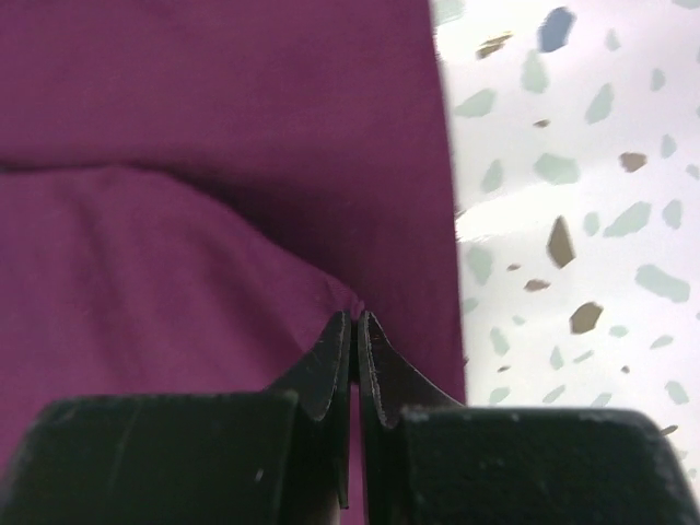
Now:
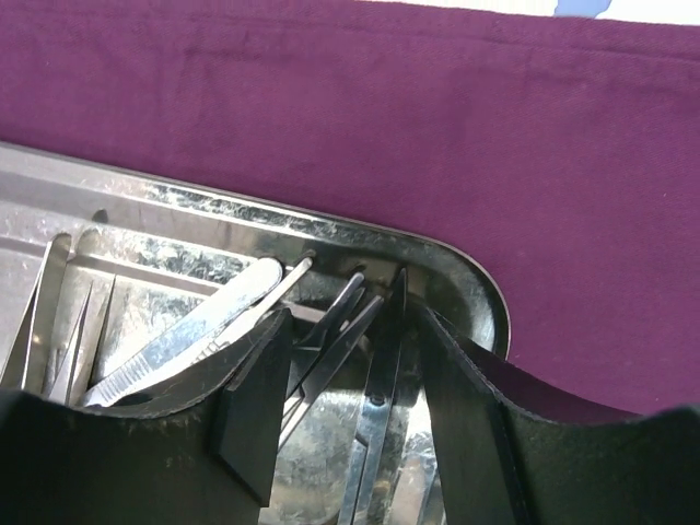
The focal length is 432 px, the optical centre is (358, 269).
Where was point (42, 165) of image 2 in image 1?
out of view
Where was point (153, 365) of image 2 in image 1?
out of view
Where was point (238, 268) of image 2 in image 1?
out of view
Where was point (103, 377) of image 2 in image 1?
out of view
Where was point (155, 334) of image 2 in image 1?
out of view
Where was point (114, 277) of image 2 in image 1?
out of view
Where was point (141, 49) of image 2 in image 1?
out of view
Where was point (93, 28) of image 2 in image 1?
out of view
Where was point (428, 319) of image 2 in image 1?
on the gripper
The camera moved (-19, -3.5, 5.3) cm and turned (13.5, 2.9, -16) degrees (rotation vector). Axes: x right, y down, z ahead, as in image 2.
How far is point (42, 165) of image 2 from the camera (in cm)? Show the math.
Match in image 1: out of view, so can't triangulate
Depth ≈ 14.8 cm
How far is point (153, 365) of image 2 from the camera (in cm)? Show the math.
Match in image 1: out of view, so can't triangulate
Depth ≈ 15.8 cm
